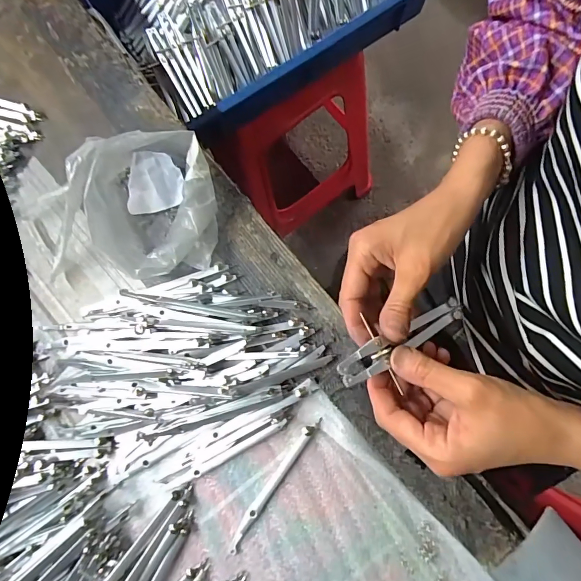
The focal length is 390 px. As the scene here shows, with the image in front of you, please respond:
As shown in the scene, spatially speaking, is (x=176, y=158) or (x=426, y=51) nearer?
(x=176, y=158)

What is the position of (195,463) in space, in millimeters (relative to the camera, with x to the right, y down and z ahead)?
(-80, 145, 329)

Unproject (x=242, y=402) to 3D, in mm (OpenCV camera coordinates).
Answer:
(-39, 92, 326)

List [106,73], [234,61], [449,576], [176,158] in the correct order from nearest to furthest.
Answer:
[449,576]
[176,158]
[106,73]
[234,61]

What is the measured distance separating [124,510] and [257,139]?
52.2cm

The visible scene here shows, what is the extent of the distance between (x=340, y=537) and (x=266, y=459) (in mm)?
83

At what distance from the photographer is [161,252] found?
340mm

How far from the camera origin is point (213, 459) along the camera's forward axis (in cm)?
33.2

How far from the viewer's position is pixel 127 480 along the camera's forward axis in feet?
1.106

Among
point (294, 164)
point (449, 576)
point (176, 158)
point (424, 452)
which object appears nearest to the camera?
point (424, 452)

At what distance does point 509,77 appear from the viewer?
0.285m

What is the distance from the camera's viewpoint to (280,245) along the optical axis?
369mm

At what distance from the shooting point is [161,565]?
0.315 m

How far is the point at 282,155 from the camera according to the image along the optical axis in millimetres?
995

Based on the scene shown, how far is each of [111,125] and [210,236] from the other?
0.566 ft

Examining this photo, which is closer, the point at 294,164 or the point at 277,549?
the point at 277,549

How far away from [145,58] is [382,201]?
63.8 cm

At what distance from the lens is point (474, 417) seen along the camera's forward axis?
0.237 meters

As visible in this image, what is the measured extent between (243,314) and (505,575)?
28.6 cm

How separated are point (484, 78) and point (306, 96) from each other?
0.350 m

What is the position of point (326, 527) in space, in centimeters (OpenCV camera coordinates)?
(2.9, 19.1, 31.8)

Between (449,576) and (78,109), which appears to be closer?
(449,576)

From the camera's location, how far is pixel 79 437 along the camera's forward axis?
1.125 feet
